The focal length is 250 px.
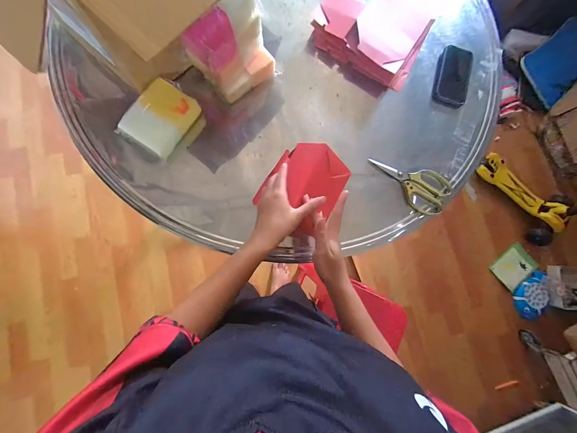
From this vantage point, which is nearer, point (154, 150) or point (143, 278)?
point (154, 150)

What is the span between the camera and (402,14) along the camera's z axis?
63.8 centimetres

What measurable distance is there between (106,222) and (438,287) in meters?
1.936

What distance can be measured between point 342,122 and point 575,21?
87.20 inches

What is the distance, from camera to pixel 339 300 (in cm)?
37.6

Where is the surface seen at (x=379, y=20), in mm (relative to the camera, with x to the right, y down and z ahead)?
(224, -484, 608)

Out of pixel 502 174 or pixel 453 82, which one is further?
pixel 502 174

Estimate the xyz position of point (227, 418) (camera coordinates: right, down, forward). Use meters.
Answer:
(-0.040, 0.131, 0.160)

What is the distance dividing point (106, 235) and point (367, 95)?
1.385m

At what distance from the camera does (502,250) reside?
4.702 feet

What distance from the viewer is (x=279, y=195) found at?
386mm

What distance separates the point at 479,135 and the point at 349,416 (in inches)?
28.59

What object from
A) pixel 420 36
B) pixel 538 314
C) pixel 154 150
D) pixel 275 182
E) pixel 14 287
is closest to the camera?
pixel 275 182

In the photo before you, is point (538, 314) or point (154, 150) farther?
point (538, 314)

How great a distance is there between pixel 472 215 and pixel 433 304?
23.77 inches

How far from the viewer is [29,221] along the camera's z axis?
121.9 centimetres

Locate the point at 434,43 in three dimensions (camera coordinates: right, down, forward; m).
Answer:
(0.391, -0.463, 0.659)

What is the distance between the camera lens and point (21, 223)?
120.2 centimetres

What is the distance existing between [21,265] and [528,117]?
2942 millimetres

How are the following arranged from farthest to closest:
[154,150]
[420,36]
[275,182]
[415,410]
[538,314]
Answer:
1. [538,314]
2. [420,36]
3. [154,150]
4. [275,182]
5. [415,410]

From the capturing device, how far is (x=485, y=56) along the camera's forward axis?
0.674 meters

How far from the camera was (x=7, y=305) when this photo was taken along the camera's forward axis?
1186mm

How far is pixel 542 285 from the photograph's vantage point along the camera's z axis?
4.521 feet
